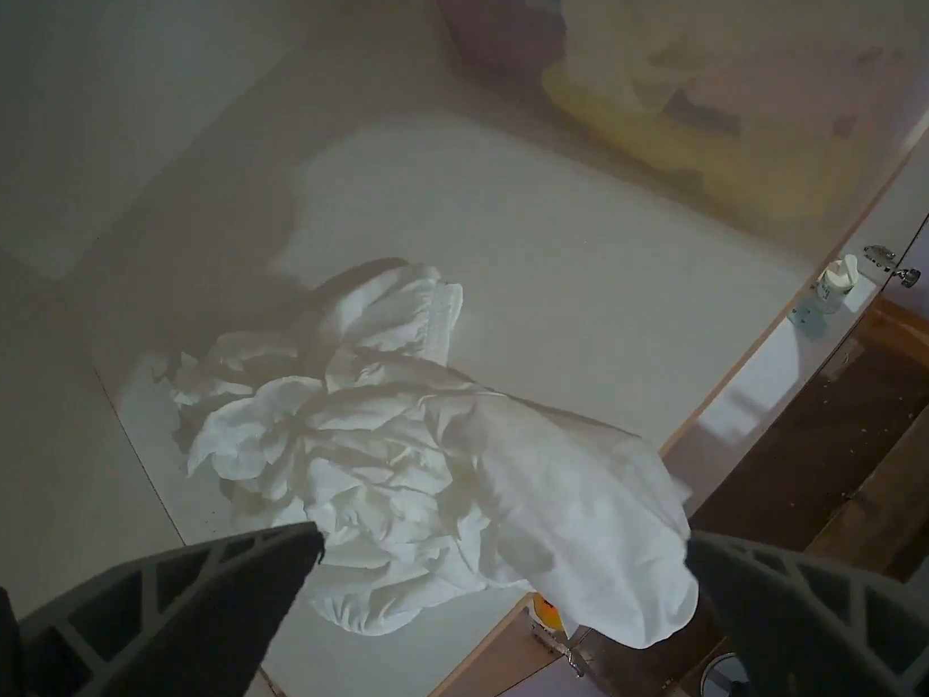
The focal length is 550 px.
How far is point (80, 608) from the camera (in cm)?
6.4
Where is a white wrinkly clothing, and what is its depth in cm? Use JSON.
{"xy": [443, 486], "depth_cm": 25.8}
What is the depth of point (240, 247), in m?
0.428
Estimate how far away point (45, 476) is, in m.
0.289
